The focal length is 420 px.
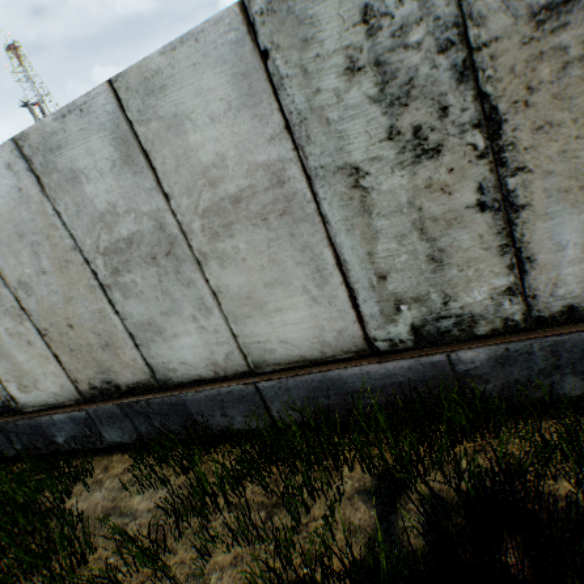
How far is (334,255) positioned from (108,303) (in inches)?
96.3

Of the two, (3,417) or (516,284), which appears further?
(3,417)

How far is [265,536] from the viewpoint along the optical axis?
3601 mm

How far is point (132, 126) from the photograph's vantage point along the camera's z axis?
10.8 feet

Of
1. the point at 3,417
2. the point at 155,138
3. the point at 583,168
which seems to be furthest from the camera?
the point at 3,417

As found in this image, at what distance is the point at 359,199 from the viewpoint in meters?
3.20

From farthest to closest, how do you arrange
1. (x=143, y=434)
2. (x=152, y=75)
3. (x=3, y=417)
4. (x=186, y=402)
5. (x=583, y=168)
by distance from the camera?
(x=3, y=417) → (x=143, y=434) → (x=186, y=402) → (x=152, y=75) → (x=583, y=168)

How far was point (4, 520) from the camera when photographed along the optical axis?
177 inches

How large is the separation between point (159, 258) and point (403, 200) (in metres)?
2.22

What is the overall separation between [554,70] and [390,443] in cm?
307

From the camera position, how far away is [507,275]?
3.23m

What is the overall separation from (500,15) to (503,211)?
3.96ft

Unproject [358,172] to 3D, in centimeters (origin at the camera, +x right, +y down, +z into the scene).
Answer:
(48, -89, 311)

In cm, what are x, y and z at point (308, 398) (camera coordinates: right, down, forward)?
(15, 104, 419)

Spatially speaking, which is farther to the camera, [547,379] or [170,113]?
[547,379]

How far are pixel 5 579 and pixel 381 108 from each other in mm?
5425

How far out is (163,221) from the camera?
3661 millimetres

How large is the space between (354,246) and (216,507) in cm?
270

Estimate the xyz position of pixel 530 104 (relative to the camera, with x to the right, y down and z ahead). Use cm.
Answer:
(148, -118, 270)

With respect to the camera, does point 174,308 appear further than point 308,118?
Yes

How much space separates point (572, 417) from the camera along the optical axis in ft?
11.2

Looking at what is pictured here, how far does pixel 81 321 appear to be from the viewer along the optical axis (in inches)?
176

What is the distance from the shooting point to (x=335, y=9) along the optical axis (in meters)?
2.66
